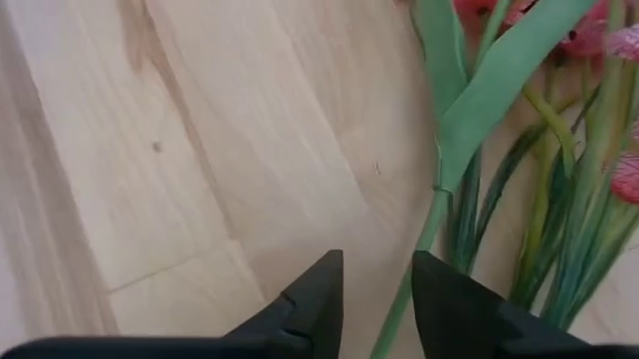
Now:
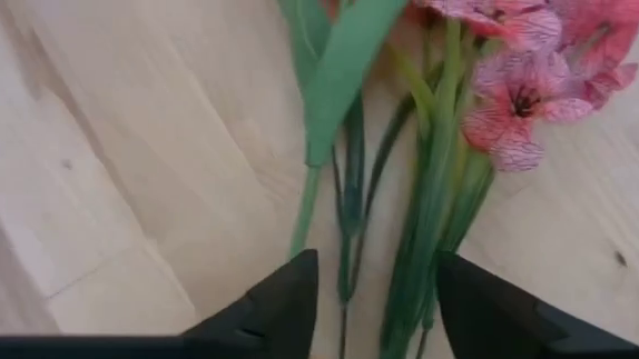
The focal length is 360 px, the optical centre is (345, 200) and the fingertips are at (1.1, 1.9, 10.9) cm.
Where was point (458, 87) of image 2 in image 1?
[619, 128]
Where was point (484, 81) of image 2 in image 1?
out of view
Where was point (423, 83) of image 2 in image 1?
[560, 120]
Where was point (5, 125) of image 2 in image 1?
[97, 94]
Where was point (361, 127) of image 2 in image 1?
[479, 155]
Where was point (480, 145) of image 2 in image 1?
[630, 194]
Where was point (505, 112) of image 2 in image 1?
out of view
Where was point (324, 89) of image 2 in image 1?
[467, 112]
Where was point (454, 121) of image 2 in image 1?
[607, 164]
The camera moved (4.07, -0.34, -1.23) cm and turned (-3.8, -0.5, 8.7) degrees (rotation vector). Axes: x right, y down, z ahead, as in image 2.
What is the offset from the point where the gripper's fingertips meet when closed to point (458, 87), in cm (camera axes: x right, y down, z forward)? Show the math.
In image 1: (619, 128)
Lens distortion: small
Without the rotation = (619, 128) rotated by (3.8, 0.5, -8.7) degrees = (613, 60)
Parallax in x = 613 - 458 = 155 px
Pixels from centre = 613 - 345 = 268 px
Depth = (focal length × move right - pixels from centre × move ahead) / parallax = (360 × 4.07 - 268 × (-1.23)) / 155 = (1465.2 - (-329.64)) / 155 = 1794.84 / 155 = 11.6 cm
Right of the camera = (x - centre x) × depth / focal length = (458 - 345) × 11.6 / 360 = 3.6 cm
Down from the camera = (y - centre y) × depth / focal length = (87 - 200) × 11.6 / 360 = -3.6 cm
Offset = (right, down, depth) - fingertips = (3.6, -3.6, 11.6) - (1.1, 1.9, 10.9) = (2.5, -5.5, 0.7) cm
Between the fingers? no
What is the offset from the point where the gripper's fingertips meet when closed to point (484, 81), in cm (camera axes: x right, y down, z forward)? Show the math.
In image 1: out of view, so can't triangulate
Depth ≈ 11.0 cm
Right of the camera = (x - centre x) × depth / focal length = (484 - 345) × 11.0 / 360 = 4.2 cm
Down from the camera = (y - centre y) × depth / focal length = (81 - 200) × 11.0 / 360 = -3.6 cm
Offset = (right, down, depth) - fingertips = (4.2, -3.6, 11.0) - (1.1, 1.9, 10.9) = (3.1, -5.5, 0.1) cm
Between the fingers? no
